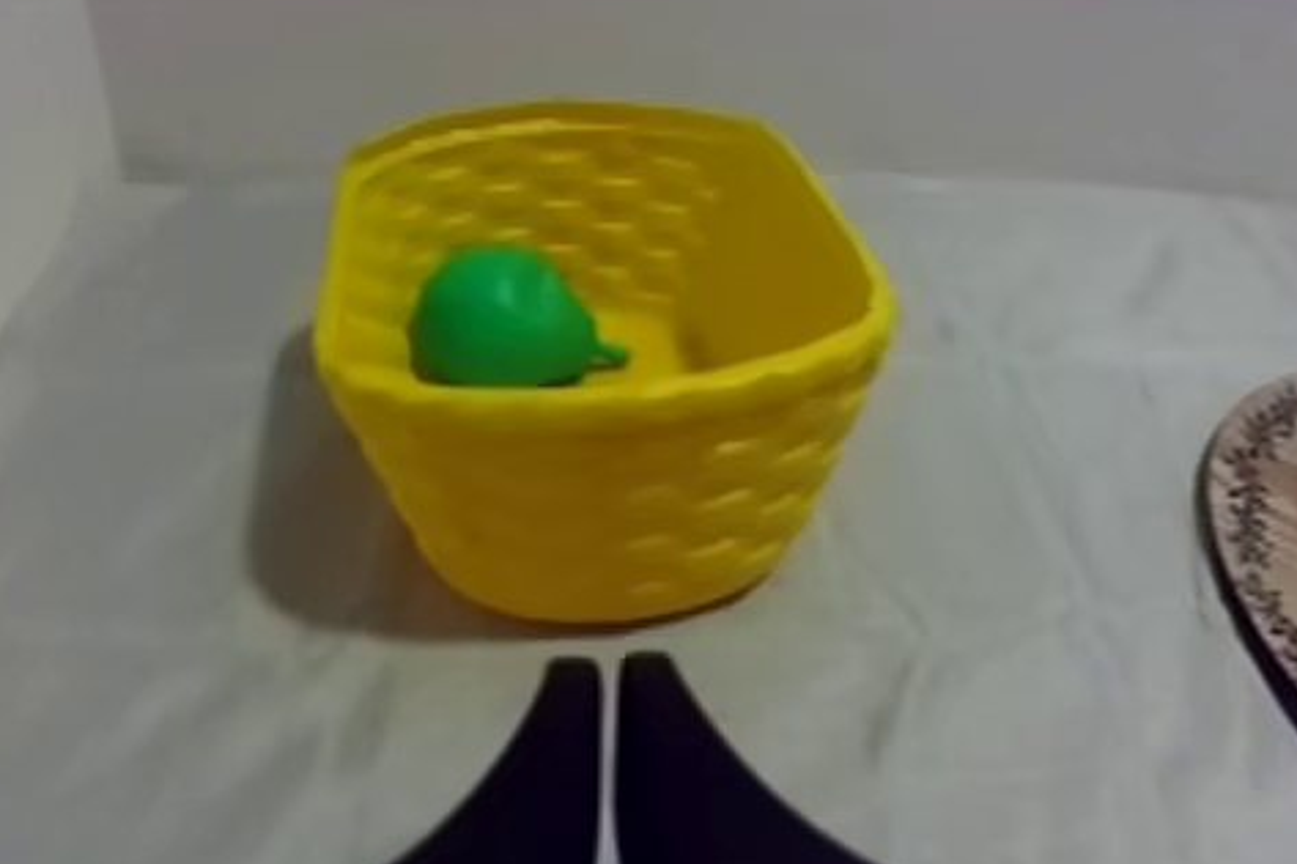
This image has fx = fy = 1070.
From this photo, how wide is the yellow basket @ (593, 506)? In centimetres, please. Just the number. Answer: 17.6
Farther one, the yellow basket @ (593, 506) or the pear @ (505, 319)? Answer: pear
